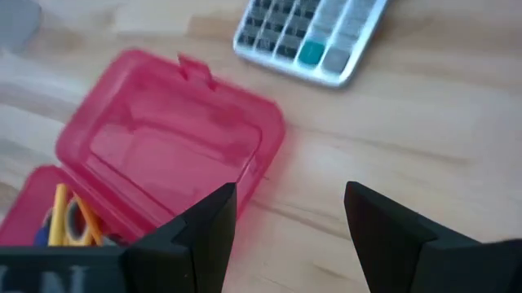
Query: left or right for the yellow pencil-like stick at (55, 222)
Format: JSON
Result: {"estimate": "left"}
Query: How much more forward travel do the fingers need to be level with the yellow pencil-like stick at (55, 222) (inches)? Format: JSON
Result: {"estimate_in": 4.9}
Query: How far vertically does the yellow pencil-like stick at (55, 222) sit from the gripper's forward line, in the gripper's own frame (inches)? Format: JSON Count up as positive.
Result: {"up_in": -4.3}
